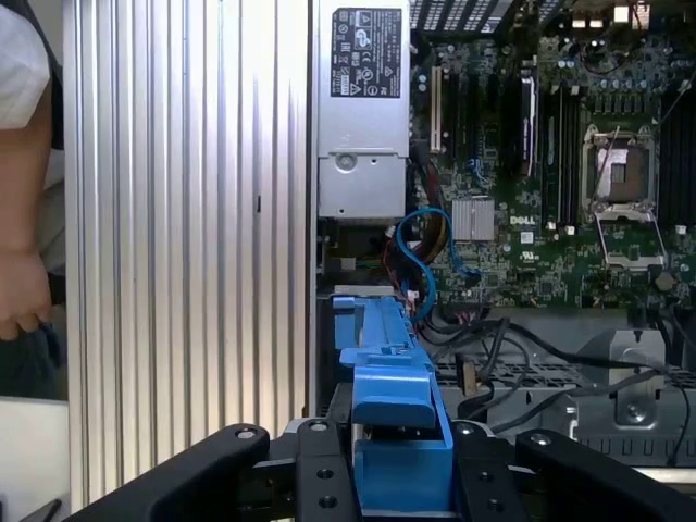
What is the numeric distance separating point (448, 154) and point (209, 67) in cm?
27.9

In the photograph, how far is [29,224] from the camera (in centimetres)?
53.9

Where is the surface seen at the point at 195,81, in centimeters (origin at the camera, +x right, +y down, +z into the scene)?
(-17.0, -20.4, 47.1)

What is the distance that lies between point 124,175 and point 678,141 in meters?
0.593

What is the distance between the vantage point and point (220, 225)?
0.479 m

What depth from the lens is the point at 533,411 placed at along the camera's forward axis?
14.40 inches

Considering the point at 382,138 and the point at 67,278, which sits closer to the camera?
the point at 382,138

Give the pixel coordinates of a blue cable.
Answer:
[425,280]

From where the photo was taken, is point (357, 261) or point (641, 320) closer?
point (357, 261)

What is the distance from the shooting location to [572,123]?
438mm

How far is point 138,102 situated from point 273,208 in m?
0.189

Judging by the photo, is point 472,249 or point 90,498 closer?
point 472,249

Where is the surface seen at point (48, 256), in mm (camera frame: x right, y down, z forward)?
(-427, -14, 603)

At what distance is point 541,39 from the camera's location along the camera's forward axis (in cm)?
43.7

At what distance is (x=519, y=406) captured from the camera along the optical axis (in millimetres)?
378

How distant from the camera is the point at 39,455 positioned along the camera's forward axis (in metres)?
0.633

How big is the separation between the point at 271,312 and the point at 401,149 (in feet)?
0.830

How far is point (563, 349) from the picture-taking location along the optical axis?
46.7 centimetres
